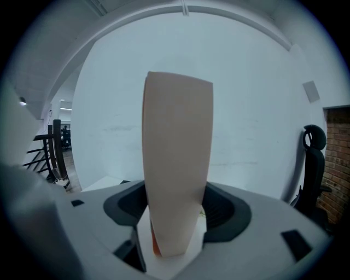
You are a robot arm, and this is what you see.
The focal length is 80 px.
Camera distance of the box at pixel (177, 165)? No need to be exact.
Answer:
3 inches
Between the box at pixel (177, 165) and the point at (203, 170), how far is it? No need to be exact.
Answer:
1 inch
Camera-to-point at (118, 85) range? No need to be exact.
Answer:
14 inches
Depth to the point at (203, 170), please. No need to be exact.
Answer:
3 inches
